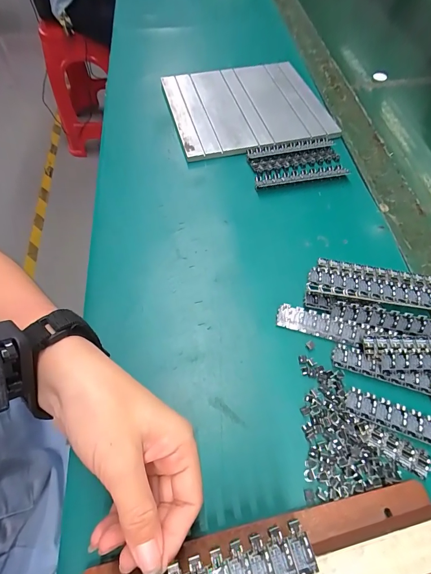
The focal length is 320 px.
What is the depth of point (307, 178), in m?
0.362
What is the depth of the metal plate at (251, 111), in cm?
42.4
